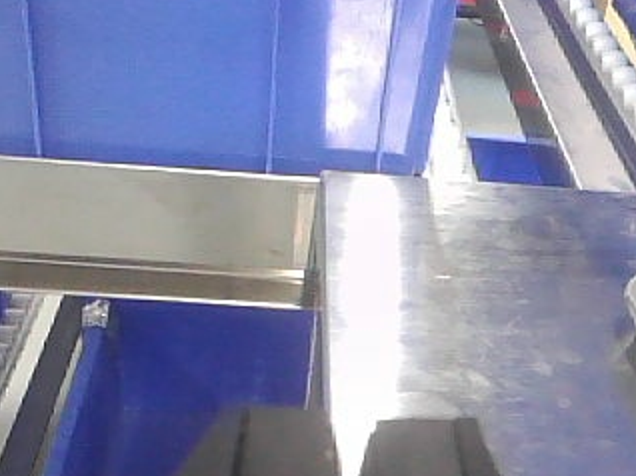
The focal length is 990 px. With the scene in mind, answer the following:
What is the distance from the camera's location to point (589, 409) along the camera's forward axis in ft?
1.23

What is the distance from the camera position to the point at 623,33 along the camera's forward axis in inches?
35.07

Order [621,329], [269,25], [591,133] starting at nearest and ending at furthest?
[621,329], [269,25], [591,133]

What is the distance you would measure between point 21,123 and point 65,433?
1.418 ft

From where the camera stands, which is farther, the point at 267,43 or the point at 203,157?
the point at 203,157

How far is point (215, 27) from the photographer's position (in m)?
0.54

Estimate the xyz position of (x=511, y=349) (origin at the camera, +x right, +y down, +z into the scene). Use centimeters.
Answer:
(8.1, 4.6, 40.9)

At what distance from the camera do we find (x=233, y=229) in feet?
1.98

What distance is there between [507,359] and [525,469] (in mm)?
71

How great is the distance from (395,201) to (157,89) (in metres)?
0.15

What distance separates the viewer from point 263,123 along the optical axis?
1.892ft

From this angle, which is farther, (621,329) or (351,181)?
(351,181)

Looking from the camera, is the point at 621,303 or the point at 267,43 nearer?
the point at 621,303

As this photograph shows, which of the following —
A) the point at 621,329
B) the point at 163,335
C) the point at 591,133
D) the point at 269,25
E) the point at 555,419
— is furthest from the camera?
the point at 163,335

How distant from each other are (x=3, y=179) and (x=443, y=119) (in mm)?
312

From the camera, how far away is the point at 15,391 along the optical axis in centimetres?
125.2

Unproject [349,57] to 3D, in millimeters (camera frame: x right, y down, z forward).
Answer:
(18, -101, 553)

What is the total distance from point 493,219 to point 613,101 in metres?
0.29

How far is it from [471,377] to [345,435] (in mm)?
65

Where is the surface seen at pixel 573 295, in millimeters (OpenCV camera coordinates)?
(119, 27, 457)

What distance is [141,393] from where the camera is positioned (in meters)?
1.18

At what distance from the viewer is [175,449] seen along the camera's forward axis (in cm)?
114.2

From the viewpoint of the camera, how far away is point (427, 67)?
0.56m
